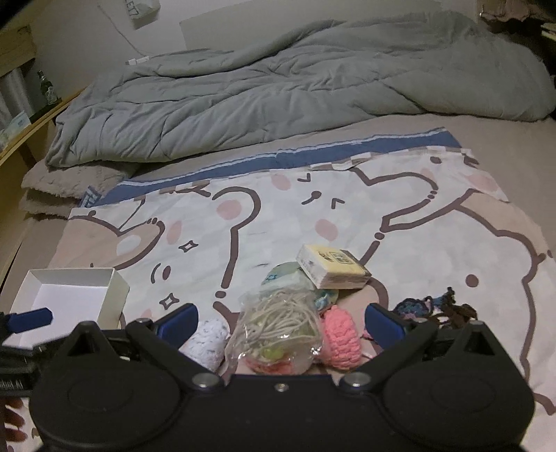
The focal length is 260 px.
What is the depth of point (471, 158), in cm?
39.3
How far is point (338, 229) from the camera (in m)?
0.370
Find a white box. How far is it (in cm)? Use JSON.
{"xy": [76, 295], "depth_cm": 37.2}
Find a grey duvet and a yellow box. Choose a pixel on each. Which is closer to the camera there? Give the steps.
Grey duvet: at (329, 74), depth ≈ 57.0 cm
Yellow box: at (330, 267), depth ≈ 26.2 cm
Comparison: 26.2 < 57.0
Closer to the camera: yellow box
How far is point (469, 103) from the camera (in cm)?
51.8
